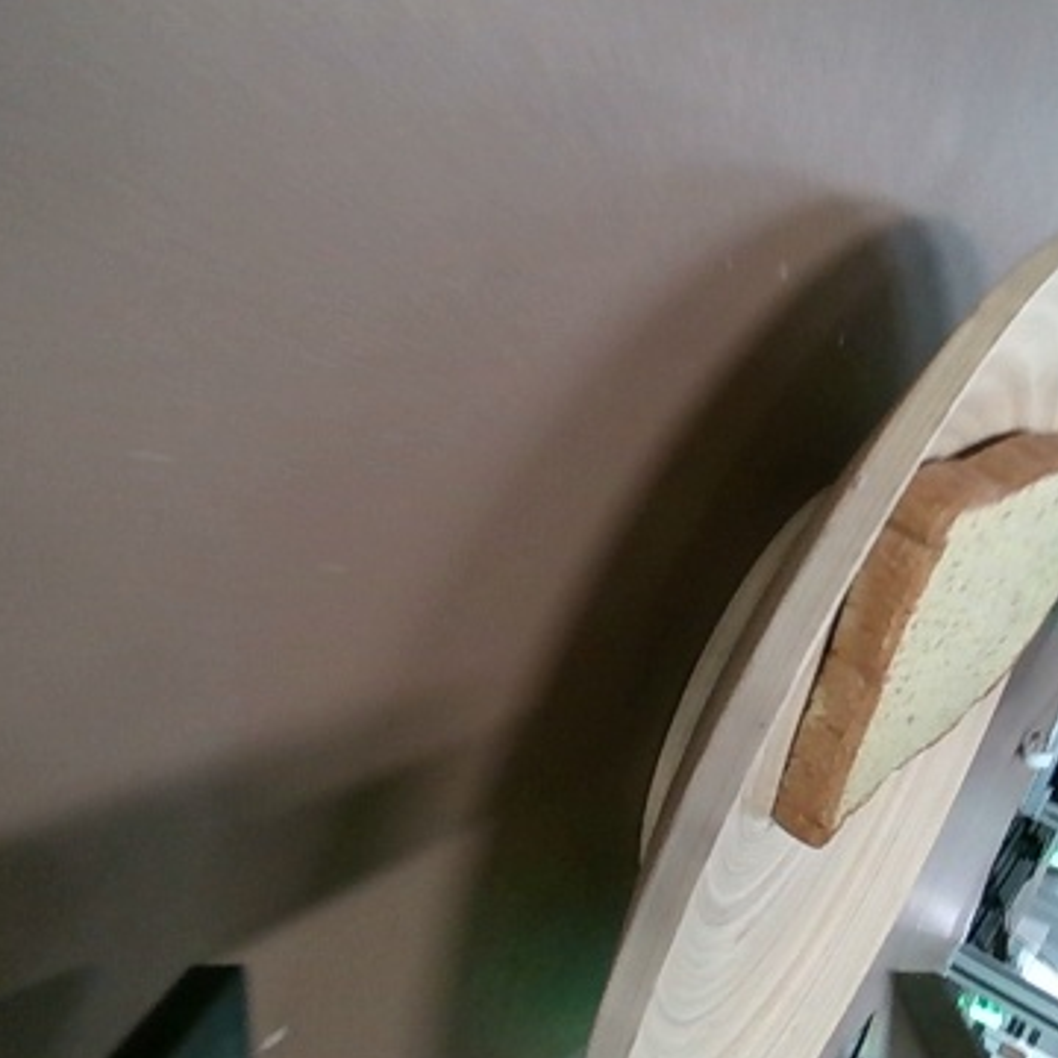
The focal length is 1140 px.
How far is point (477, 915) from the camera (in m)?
0.22
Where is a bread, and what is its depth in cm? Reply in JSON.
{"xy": [971, 562], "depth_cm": 24.6}
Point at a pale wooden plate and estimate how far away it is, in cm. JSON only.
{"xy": [794, 938], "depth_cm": 37.5}
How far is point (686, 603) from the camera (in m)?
0.25
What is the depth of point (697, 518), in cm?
23.6
